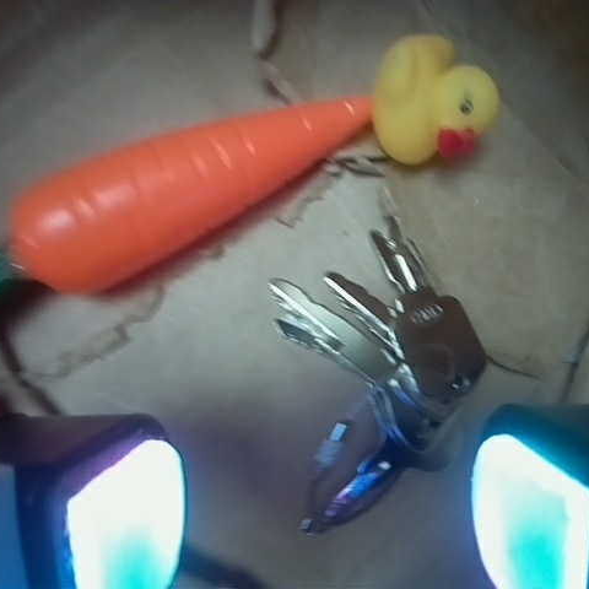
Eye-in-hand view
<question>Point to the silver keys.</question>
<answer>[392, 367]</answer>
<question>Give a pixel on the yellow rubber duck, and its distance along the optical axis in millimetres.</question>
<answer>[432, 100], 95 mm</answer>
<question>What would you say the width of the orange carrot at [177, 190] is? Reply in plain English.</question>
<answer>Just about 24 mm.</answer>
